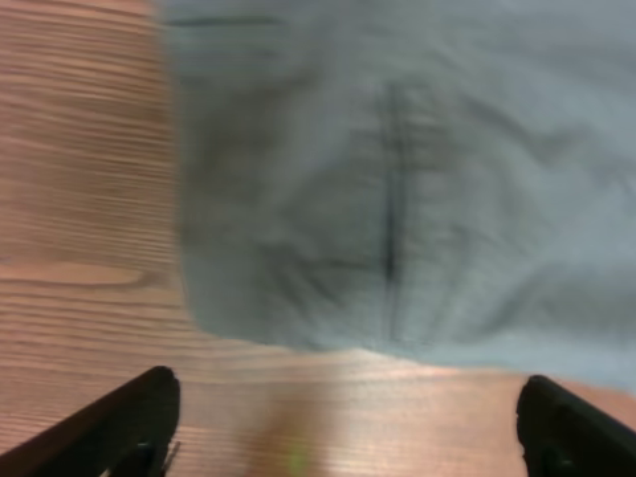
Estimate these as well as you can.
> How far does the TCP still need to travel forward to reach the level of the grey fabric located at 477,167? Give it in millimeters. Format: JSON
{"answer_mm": 135}
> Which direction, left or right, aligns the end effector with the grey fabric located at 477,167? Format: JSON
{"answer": "right"}
